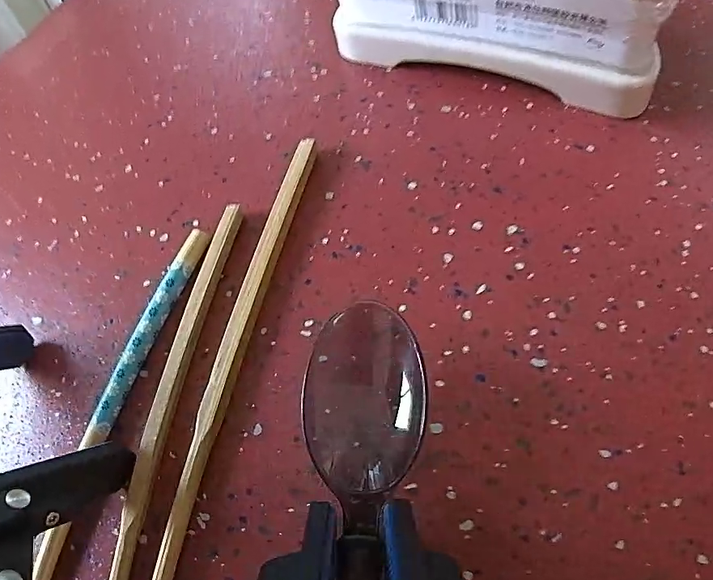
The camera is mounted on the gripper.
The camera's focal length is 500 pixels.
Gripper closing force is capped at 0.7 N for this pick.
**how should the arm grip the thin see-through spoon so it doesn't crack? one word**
Gently

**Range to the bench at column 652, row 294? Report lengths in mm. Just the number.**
146

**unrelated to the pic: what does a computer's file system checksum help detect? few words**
Corrupted data

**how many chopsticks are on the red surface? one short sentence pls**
There are three chopsticks.

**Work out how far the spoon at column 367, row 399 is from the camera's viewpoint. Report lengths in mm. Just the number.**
123

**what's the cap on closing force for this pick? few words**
0.7 N

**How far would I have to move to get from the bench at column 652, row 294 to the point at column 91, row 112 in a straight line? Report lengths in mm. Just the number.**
309

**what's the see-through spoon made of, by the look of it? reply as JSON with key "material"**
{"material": "plastic"}

